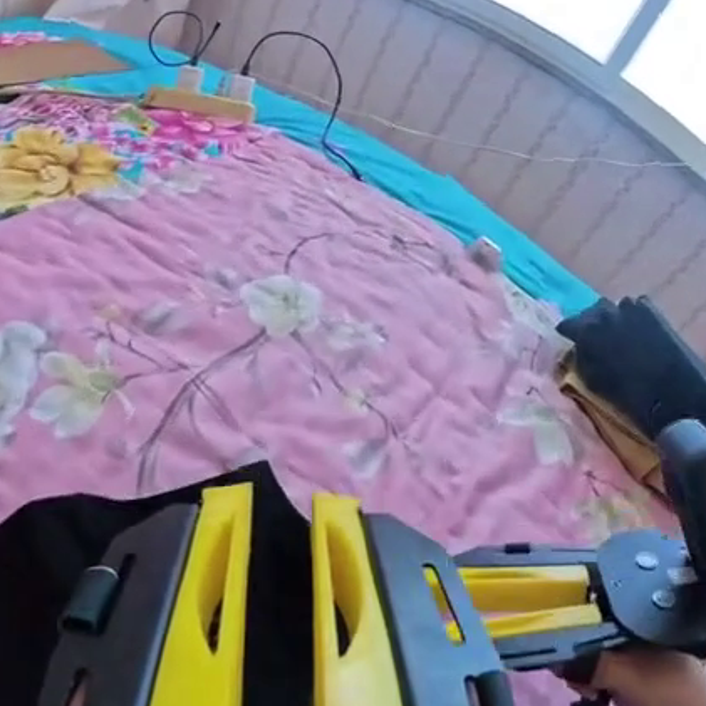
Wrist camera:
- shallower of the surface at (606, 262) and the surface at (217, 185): The surface at (217, 185)
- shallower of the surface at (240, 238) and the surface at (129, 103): The surface at (240, 238)
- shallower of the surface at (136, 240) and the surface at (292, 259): The surface at (136, 240)
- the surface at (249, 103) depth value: 34.1 in
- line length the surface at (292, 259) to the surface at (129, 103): 21.1 in
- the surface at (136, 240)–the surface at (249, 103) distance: 21.0 in
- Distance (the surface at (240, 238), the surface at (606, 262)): 51.6 in
